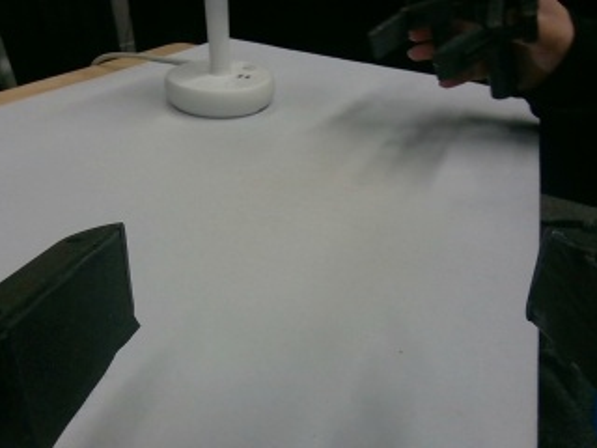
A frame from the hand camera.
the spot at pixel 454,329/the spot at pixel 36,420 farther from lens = The spot at pixel 454,329.
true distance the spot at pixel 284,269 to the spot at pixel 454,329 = 4in.
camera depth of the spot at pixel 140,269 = 9in.
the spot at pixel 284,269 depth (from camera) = 9in.
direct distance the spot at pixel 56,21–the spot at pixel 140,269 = 67in.
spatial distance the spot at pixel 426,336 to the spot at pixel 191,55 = 21in.
